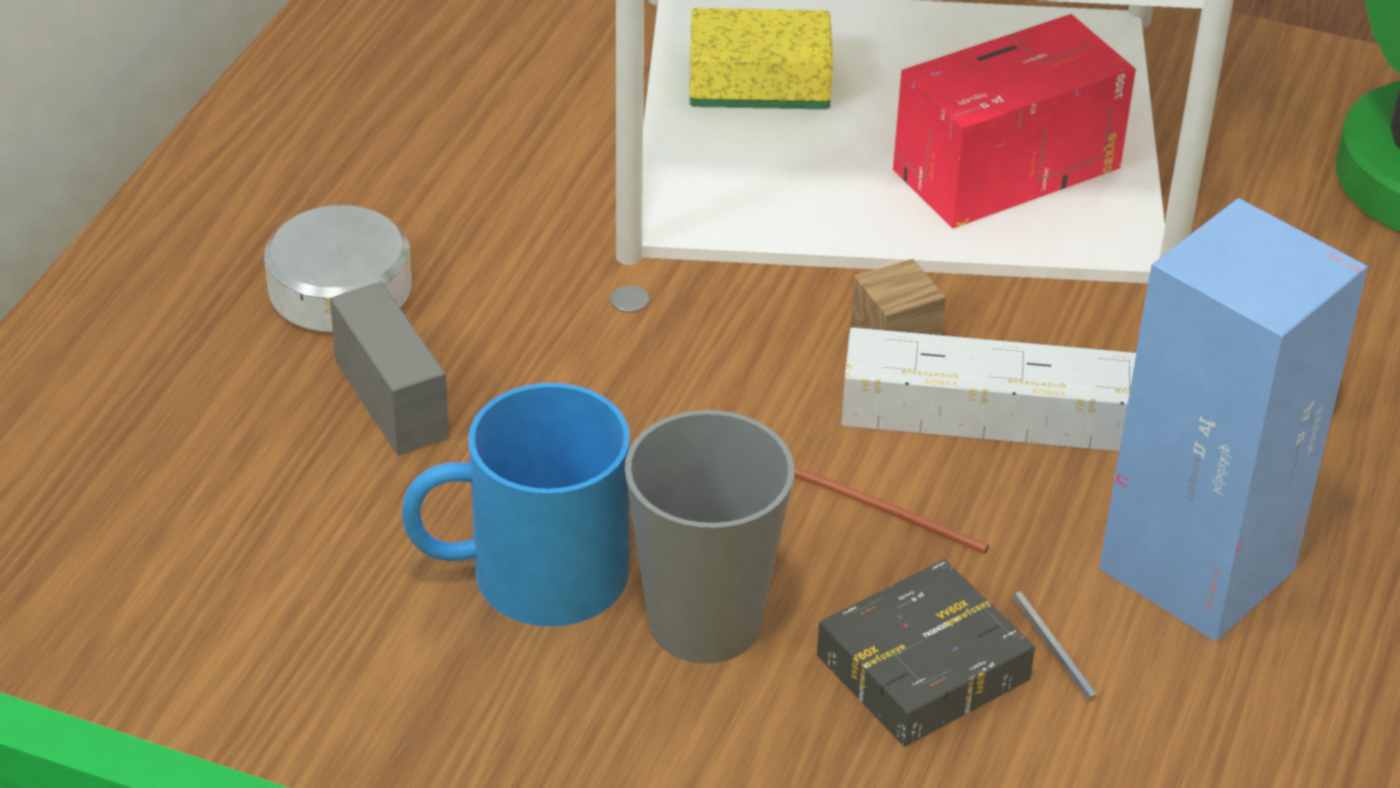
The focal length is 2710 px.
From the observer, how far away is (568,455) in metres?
1.444

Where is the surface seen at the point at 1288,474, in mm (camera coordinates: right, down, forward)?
(299, 41, 1378)

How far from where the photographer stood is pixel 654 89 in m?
1.760

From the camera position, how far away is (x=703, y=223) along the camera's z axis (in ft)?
5.440

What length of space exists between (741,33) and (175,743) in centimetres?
63.1

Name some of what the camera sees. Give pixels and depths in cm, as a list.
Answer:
- box (986, 389): 150.8 cm

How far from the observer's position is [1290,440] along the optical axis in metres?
1.355

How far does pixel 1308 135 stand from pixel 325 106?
0.637 meters

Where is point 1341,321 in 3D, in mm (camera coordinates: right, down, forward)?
(314, -36, 1327)

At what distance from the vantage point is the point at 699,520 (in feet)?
4.650

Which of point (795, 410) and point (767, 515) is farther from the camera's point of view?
point (795, 410)

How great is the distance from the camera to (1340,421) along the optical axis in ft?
5.085

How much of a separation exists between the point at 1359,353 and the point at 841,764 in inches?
17.70

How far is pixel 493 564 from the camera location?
140.5 cm

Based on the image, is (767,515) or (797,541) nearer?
(767,515)

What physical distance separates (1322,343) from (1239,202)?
3.32 inches

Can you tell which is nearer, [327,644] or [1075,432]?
[327,644]

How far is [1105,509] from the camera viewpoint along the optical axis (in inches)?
58.77
